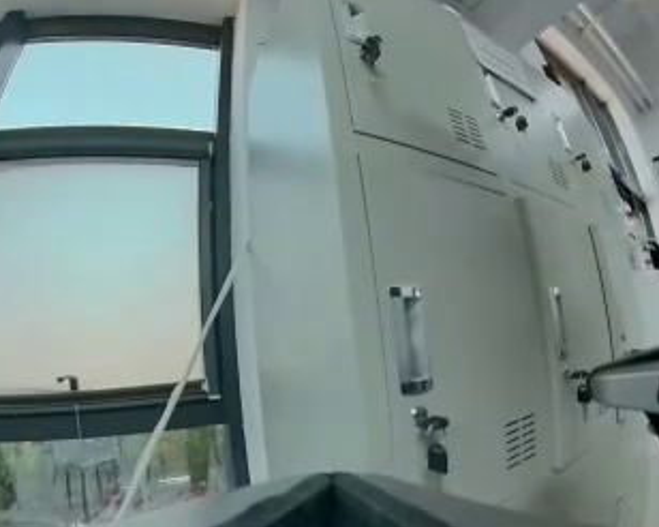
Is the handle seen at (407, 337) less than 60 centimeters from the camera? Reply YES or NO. YES
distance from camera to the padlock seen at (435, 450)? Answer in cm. 24.8 centimeters
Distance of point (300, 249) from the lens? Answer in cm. 38.5 centimeters
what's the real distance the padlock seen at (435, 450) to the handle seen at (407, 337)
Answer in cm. 11.0 centimeters
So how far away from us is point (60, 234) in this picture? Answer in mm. 793 millimeters
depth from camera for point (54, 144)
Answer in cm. 82.6 centimeters
